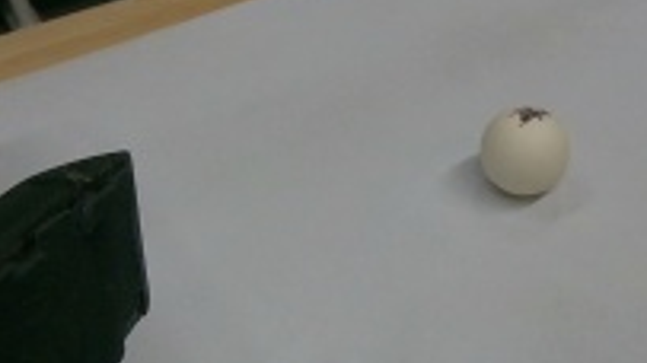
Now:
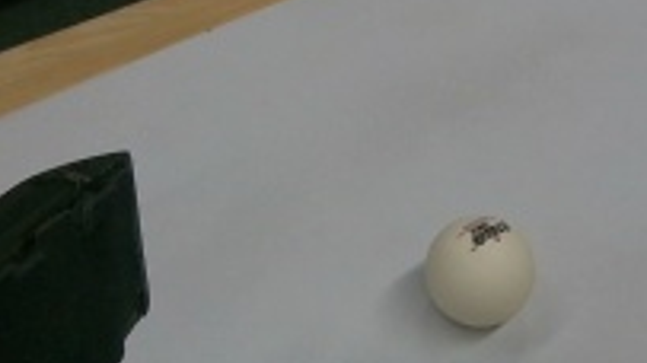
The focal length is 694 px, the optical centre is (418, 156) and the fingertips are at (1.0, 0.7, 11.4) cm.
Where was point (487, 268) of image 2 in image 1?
[533, 141]
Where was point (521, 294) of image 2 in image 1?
[558, 170]
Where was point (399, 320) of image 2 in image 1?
[456, 193]
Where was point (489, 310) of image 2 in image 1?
[534, 177]
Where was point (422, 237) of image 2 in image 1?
[472, 135]
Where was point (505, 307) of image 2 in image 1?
[546, 176]
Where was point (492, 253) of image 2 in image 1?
[536, 129]
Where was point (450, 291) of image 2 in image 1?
[502, 161]
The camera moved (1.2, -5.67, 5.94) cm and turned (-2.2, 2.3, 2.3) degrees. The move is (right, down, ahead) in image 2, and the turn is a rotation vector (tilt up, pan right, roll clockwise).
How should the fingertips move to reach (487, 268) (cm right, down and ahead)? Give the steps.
Match in image 1: (533, 141)
Lens distortion: small
With the camera's turn undone = (533, 141) rotated by (2.2, -2.3, -2.3) degrees = (503, 110)
Shift in y = 110 - 268 = -158 px
Pixels from centre = 110 - 156 = -46 px
Depth = (focal length × move down - pixels from centre × move ahead) / shift = (694 × (-5.67) - (-46) × 5.94) / (-158) = (-3934.98 - (-273.24)) / (-158) = -3661.74 / (-158) = 23.2 cm
Right of the camera = (x - centre x) × depth / focal length = (487 - 418) × 23.2 / 694 = 2.3 cm
Down from the camera = (y - centre y) × depth / focal length = (268 - 156) × 23.2 / 694 = 3.7 cm
Offset = (right, down, depth) - fingertips = (2.3, 3.7, 23.2) - (1.0, 0.7, 11.4) = (1.3, 3.0, 11.8) cm
If I closed now, would that point be between the fingertips? no
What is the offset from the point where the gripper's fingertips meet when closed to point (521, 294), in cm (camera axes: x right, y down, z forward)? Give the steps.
Match in image 1: (558, 170)
Lens distortion: small
With the camera's turn undone = (558, 170) rotated by (2.2, -2.3, -2.3) degrees = (529, 138)
Shift in y = 138 - 294 = -156 px
Pixels from centre = 138 - 156 = -18 px
Depth = (focal length × move down - pixels from centre × move ahead) / shift = (694 × (-5.67) - (-18) × 5.94) / (-156) = (-3934.98 - (-106.92)) / (-156) = -3828.06 / (-156) = 24.5 cm
Right of the camera = (x - centre x) × depth / focal length = (521 - 418) × 24.5 / 694 = 3.6 cm
Down from the camera = (y - centre y) × depth / focal length = (294 - 156) × 24.5 / 694 = 4.9 cm
Offset = (right, down, depth) - fingertips = (3.6, 4.9, 24.5) - (1.0, 0.7, 11.4) = (2.6, 4.2, 13.1) cm
If I closed now, would that point be between the fingertips? no
